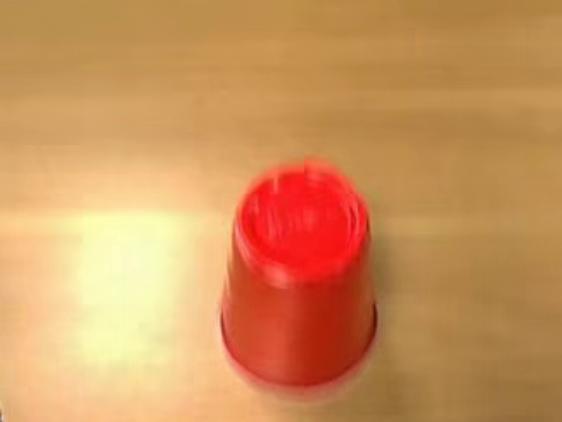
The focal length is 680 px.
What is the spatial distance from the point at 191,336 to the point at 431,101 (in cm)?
24.4

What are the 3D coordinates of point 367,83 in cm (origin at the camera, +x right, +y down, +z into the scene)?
(6.6, -9.7, 50.5)

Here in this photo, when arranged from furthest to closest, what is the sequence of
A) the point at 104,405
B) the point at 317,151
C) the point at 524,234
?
the point at 317,151
the point at 524,234
the point at 104,405

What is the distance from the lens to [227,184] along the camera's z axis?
18.01 inches

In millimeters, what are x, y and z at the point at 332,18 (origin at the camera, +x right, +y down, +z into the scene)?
(42, -157, 540)

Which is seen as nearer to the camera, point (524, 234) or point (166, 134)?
point (524, 234)

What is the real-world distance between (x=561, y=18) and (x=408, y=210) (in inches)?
9.44

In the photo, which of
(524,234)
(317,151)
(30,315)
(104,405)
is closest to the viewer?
(104,405)

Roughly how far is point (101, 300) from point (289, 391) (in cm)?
12.5

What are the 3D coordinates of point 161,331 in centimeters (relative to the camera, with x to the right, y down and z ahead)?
(-6.9, 7.0, 40.4)

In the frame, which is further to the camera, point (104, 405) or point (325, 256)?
point (104, 405)

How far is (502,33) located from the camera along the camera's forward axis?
53.5 cm

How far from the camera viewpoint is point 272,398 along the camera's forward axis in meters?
0.384

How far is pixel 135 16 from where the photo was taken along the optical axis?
1.767 ft

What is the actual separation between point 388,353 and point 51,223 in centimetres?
22.6

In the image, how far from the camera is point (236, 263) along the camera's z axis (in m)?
0.324

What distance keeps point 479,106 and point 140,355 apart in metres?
0.296

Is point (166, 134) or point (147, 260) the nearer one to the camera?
point (147, 260)

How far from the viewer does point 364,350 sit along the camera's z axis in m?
0.390

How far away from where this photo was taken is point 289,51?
521 mm

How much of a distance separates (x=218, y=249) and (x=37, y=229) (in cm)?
11.7

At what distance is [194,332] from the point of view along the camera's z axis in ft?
1.324

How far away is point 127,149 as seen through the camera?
471mm
